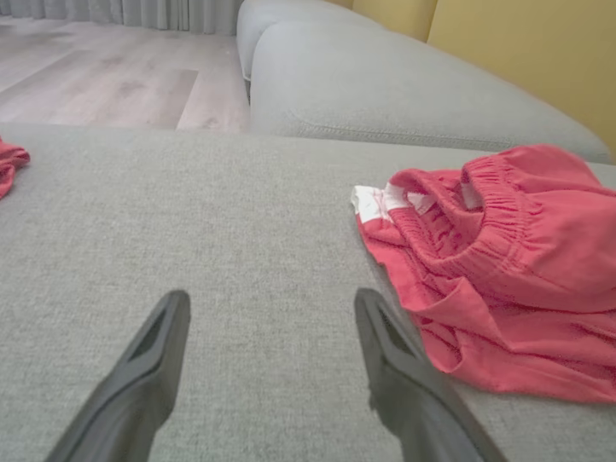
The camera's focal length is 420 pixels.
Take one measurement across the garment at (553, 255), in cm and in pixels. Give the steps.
Actual size ≈ 13.2 cm
Edges: (515, 149), (605, 401)
Size in pixels = √((605 − 515)² + (401 − 149)²) = 268 px
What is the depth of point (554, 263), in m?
0.172
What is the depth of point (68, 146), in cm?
33.7
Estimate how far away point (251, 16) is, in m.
1.858
